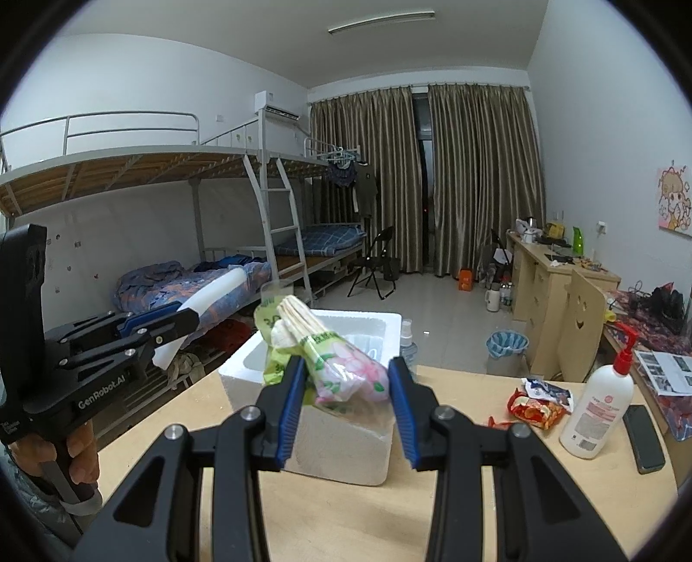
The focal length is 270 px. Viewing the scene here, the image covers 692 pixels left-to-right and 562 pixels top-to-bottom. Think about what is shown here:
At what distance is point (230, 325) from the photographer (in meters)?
1.767

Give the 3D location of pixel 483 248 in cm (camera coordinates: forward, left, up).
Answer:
(282.5, -162.5, 54.4)

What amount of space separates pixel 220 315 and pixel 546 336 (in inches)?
74.43

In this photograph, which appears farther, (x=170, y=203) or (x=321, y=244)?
(x=321, y=244)

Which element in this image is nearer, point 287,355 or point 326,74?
point 287,355

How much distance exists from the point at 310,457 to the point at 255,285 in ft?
5.017

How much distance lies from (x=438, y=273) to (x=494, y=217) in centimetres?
107.5

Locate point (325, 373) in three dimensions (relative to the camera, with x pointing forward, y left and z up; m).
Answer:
(0.104, 0.009, -0.032)

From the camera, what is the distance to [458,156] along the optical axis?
2.784 meters

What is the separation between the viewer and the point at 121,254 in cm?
154.6

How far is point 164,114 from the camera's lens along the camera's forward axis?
62.39 inches

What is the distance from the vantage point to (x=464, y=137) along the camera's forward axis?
2683 millimetres

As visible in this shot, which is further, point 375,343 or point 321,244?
point 321,244

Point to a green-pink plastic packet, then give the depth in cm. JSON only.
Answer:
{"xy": [342, 372], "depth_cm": 10.4}

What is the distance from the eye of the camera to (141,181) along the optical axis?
1488 mm

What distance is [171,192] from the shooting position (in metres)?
1.893

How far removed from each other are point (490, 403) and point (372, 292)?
2.633 metres

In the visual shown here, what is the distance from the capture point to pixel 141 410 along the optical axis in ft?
3.679
